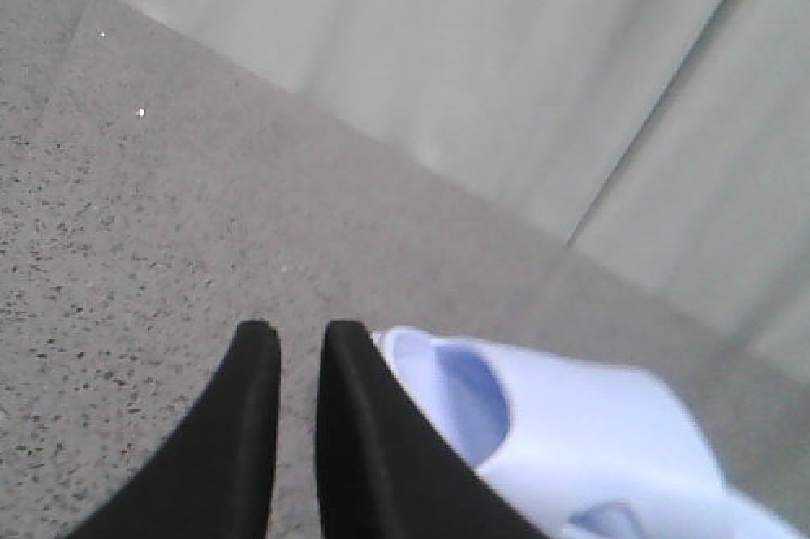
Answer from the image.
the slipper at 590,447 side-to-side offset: right by 100 millimetres
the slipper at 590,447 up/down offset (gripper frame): down by 121 millimetres
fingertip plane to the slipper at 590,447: 126 millimetres
